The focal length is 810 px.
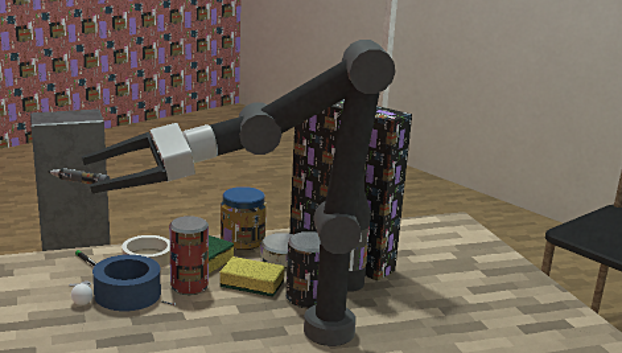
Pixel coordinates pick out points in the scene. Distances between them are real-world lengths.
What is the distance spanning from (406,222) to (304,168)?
31.5 cm

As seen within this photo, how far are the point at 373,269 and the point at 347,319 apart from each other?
0.692 ft

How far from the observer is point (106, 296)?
1.29 m

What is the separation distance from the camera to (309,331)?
1.24 meters

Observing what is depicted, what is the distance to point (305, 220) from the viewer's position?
4.961ft

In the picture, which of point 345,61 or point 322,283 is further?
point 322,283

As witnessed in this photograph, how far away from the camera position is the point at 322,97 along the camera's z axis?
1127 millimetres

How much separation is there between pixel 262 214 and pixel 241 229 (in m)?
0.05

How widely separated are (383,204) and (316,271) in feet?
0.58

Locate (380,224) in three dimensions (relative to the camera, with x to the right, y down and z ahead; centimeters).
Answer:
(12.0, 8.2, 140.5)

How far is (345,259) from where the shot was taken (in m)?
1.20

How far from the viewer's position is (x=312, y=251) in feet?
4.25

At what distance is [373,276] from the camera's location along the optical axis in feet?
4.74

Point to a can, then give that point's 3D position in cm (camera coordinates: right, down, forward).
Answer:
(303,269), at (-1.3, 15.0, 130.8)

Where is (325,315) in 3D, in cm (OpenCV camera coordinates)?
(2.2, 21.2, 123.1)

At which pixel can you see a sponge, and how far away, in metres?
(251, 276), 1.364 metres

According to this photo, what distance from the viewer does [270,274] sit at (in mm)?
1377
